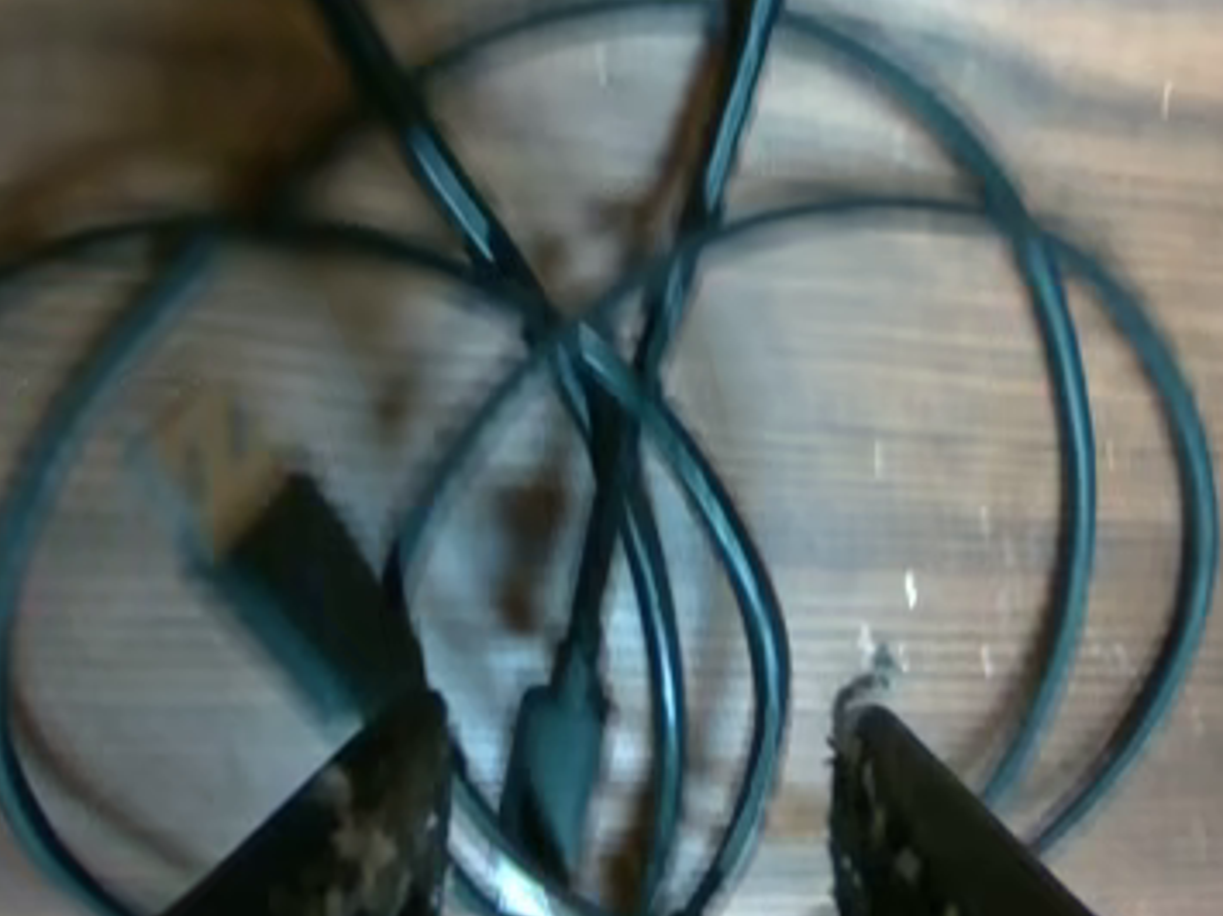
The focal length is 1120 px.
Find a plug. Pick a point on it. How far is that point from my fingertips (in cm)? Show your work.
Where the fingertips would meet: pixel (647, 753), depth ≈ 9.5 cm
Plug: pixel (277, 559), depth ≈ 14.5 cm
Ahead = object depth − fingertip depth = 14.5 − 9.5 = 5.0 cm
Right of the fingertips ≈ -4.9 cm
Down from the fingertips ≈ -0.7 cm
Total distance = √(ahead² + right² + down²) = √(5.0² + (-4.9)² + (-0.7)²) = 7.0 cm
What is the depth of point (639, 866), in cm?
17.4
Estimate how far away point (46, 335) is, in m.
0.13
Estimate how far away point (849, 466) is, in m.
0.15
